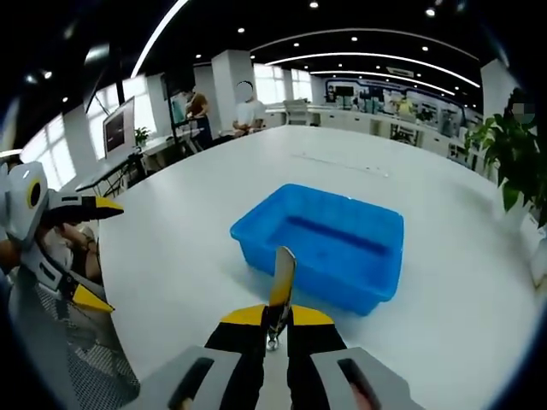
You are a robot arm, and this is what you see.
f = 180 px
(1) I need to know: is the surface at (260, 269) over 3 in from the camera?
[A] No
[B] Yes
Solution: [B]
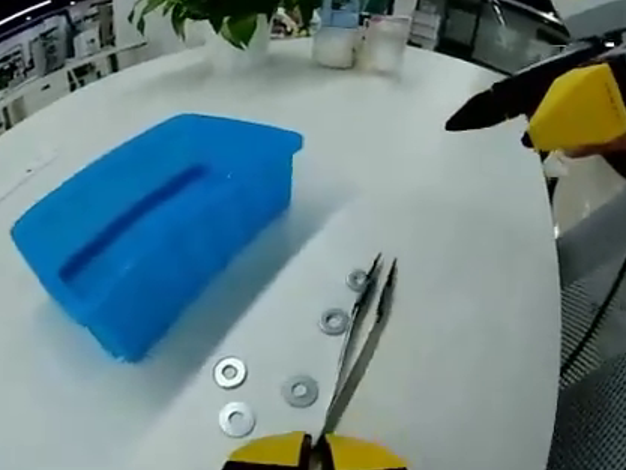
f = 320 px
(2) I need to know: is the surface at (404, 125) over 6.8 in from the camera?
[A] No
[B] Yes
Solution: [B]
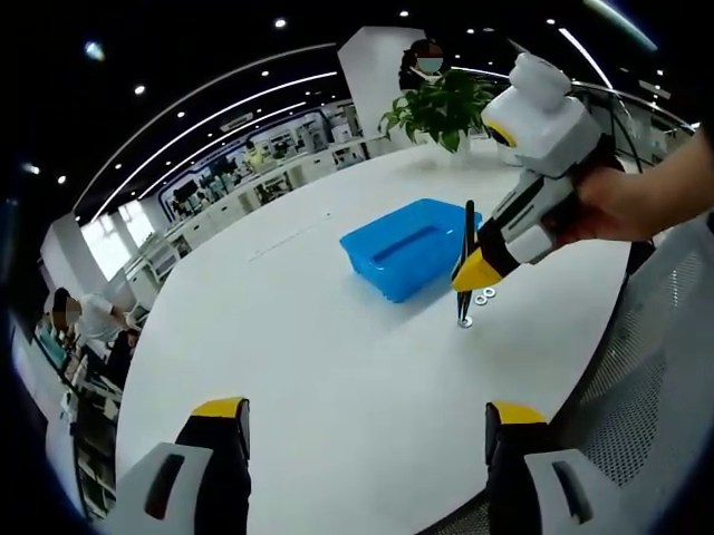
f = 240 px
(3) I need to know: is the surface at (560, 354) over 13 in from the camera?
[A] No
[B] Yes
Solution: [A]
